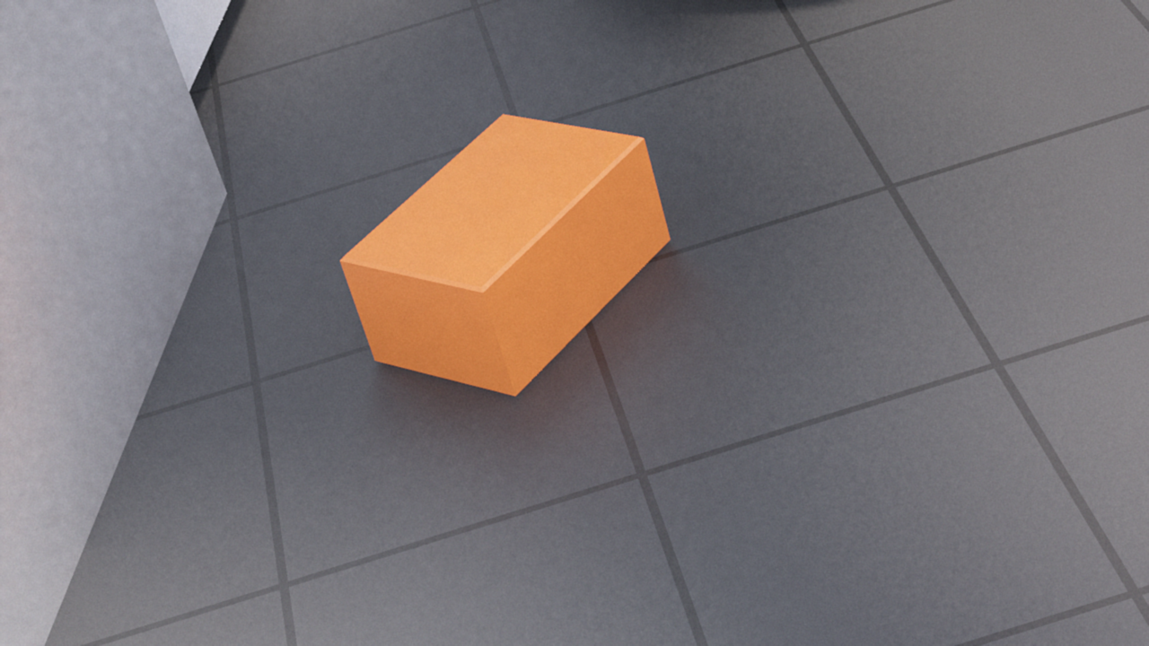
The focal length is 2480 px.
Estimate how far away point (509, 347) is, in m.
0.40
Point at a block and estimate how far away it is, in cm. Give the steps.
Pixel: (507, 252)
Opposite edges: (387, 363), (640, 137)
Size in the image = √((640 - 387)² + (363 - 137)²) = 339 px
True size ≈ 5.8 cm
Depth = focal length · true size / size in the image = 2480 · 5.8 / 339 = 42.4 cm
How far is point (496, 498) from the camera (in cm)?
38.7
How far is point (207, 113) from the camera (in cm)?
51.7
